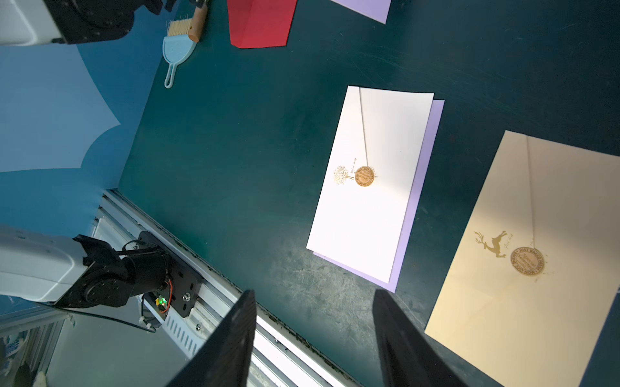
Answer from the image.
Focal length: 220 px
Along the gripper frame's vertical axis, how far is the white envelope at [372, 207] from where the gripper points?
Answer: down 66 mm
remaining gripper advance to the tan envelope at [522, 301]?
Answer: 78 mm
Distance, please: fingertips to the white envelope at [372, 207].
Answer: 202 mm
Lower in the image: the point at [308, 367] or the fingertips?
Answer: the point at [308, 367]
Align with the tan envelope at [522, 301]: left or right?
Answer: right
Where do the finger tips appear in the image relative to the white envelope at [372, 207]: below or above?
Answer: below
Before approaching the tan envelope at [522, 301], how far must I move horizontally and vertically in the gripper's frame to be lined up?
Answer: right 204 mm; down 104 mm
